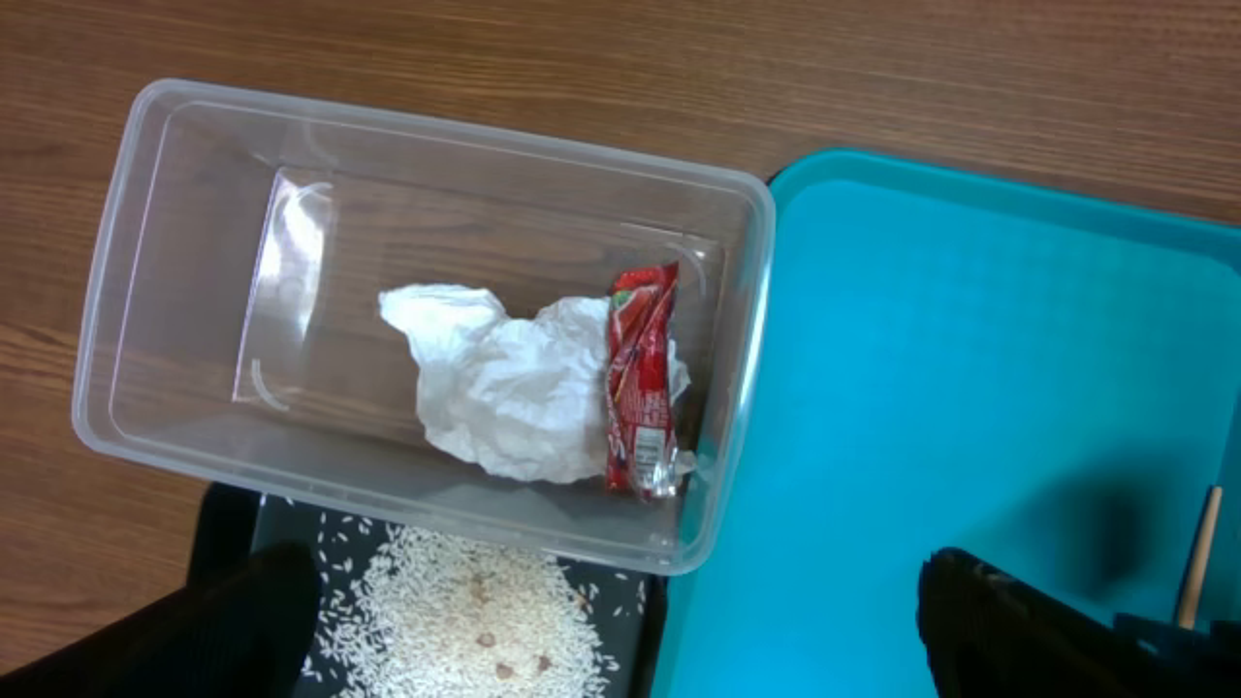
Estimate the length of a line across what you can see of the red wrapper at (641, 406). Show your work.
True size ≈ 12.9 cm
Endpoints: (641, 497), (643, 268)
Size in the image = √((643 − 641)² + (497 − 268)²) = 229 px
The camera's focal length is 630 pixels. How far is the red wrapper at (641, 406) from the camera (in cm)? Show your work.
Distance = focal length × true size ÷ size in the image = 630 × 12.9 ÷ 229 = 35.5 cm
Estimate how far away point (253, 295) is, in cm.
39.8
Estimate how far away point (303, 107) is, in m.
0.30
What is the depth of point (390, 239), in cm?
39.6
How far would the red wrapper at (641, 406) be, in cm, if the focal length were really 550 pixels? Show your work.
Distance = focal length × true size ÷ size in the image = 550 × 12.9 ÷ 229 = 31.0 cm
